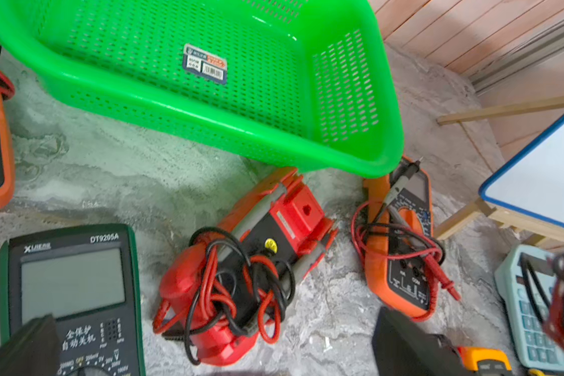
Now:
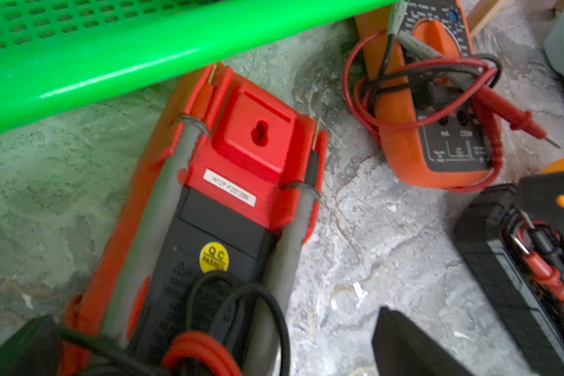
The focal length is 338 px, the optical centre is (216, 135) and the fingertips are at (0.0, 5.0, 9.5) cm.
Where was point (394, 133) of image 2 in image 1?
[373, 258]
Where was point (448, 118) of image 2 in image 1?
[406, 265]
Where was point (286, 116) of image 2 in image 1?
[320, 210]
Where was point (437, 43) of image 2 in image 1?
[410, 222]
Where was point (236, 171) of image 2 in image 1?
[290, 219]
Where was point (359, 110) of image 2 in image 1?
[357, 239]
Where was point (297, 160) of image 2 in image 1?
[319, 231]
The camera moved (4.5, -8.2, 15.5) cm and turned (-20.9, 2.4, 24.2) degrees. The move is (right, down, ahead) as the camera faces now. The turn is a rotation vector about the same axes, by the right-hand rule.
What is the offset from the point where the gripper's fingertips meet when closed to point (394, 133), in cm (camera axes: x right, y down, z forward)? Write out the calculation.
Same point in image 1: (373, 258)
Lens distortion: small, but non-square pixels can throw off triangulation
Depth by eye ≈ 20.9 cm
Right of the camera = (x − centre x) × depth ÷ focal length = (394 − 216) × 20.9 ÷ 338 = 11.0 cm
Down from the camera = (y − centre y) × depth ÷ focal length = (133 − 135) × 20.9 ÷ 338 = -0.1 cm
Offset = (right, down, depth) − fingertips = (11.0, -0.1, 20.9) − (0.0, 5.0, 9.5) = (11.0, -5.1, 11.4) cm
Between the fingers? no
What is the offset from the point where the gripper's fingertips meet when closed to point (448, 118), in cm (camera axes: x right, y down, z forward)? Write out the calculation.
Same point in image 1: (406, 265)
Lens distortion: small, but non-square pixels can throw off triangulation
Depth by eye ≈ 21.3 cm
Right of the camera = (x − centre x) × depth ÷ focal length = (448 − 216) × 21.3 ÷ 338 = 14.6 cm
Down from the camera = (y − centre y) × depth ÷ focal length = (118 − 135) × 21.3 ÷ 338 = -1.1 cm
Offset = (right, down, depth) − fingertips = (14.6, -1.1, 21.3) − (0.0, 5.0, 9.5) = (14.6, -6.1, 11.8) cm
Between the fingers? no
